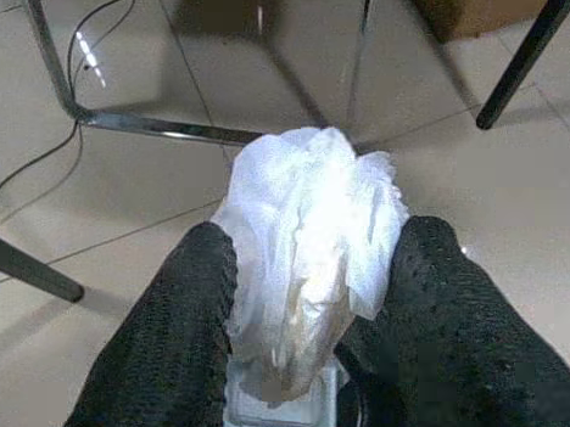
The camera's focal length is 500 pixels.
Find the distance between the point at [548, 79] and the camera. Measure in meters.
0.822 m
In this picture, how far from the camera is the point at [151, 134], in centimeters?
79.7 cm
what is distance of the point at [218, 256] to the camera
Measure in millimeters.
83 mm
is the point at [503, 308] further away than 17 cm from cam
nope
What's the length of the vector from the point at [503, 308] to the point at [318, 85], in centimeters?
79.2 cm
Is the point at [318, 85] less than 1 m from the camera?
yep
